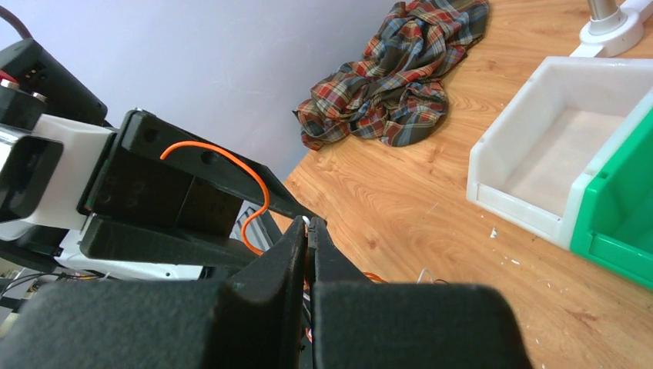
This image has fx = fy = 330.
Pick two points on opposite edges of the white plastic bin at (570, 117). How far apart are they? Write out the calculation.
Actual size ≈ 18.5 cm
Opposite edges: (507, 220), (604, 58)
Apparent size = sqrt((604 - 507)^2 + (220 - 58)^2) = 189 px
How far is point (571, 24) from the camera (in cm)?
47.6
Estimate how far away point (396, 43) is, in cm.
60.6
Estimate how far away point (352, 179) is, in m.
0.62
